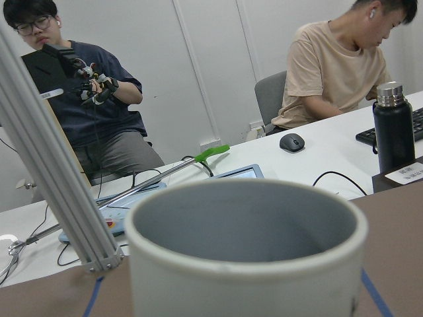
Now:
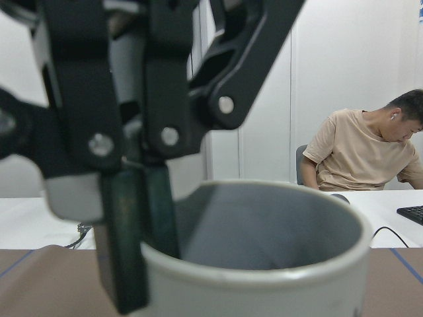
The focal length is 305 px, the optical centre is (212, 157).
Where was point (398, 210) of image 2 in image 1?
[357, 136]
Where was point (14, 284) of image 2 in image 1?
out of view
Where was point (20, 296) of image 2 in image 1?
out of view
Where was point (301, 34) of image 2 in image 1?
out of view
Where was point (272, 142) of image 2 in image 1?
[236, 81]
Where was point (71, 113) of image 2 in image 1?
moved
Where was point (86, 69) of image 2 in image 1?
out of view
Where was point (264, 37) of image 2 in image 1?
out of view
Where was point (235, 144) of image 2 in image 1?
[198, 94]
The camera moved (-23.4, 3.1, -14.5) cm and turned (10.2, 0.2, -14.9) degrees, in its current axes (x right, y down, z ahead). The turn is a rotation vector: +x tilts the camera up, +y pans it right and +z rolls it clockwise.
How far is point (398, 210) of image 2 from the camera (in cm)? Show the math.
Match in image 1: (357, 136)
Lens distortion: small
Corrected for the turn = (357, 136) rotated by (-10.2, -0.2, 14.9) degrees = (351, 228)
Disparity in x = 351 − 398 = -47 px
Pixels from centre = 351 − 212 = 139 px
Depth = (focal length × move right − pixels from centre × move ahead) / disparity = (305 × (-23.4) − 139 × (-14.5)) / (-47) = (-7137 − (-2015.5)) / (-47) = -5121.5 / (-47) = 109.0 cm
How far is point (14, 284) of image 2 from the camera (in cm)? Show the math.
Match in image 1: out of view, so can't triangulate
Depth ≈ 57.6 cm
